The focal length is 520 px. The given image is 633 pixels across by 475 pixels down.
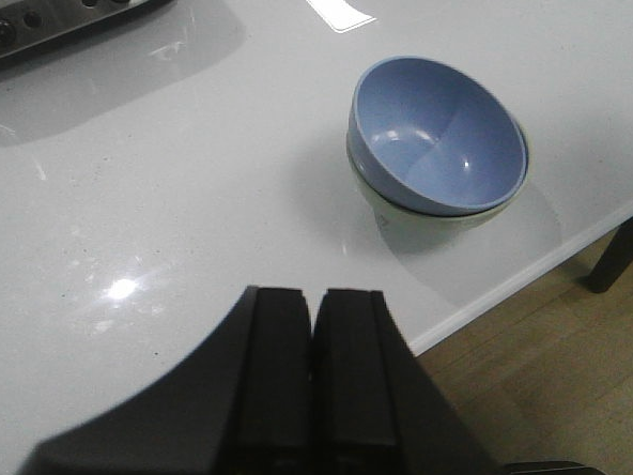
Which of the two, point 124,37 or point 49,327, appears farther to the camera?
point 124,37

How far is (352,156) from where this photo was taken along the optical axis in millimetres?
366

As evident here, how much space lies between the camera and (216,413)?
74 millimetres

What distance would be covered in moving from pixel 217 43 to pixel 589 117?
0.366 meters

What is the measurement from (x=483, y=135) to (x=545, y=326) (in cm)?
94.2

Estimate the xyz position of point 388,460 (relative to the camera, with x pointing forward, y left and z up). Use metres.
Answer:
(0.072, -0.010, -0.030)

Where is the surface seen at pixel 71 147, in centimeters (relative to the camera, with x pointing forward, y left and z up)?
(46.1, 21.6, 8.0)

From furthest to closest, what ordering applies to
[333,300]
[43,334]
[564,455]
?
[564,455]
[43,334]
[333,300]

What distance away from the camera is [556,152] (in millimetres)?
451

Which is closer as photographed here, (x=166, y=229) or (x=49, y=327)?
(x=49, y=327)

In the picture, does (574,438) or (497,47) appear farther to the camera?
(574,438)

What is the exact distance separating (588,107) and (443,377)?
0.811 m

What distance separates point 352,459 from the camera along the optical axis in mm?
72

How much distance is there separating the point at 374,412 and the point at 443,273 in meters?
0.326

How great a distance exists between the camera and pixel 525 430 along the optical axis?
1.111 meters

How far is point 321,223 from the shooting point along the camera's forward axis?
417mm

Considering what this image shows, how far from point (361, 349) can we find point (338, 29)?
20.06 inches

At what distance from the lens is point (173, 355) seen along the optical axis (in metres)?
0.364

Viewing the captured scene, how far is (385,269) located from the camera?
0.396 meters

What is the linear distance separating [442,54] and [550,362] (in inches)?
35.23

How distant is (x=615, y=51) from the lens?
0.515 metres

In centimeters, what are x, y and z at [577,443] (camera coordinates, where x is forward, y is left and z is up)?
(109.8, -53.0, -41.6)

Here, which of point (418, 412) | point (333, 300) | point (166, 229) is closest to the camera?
point (418, 412)
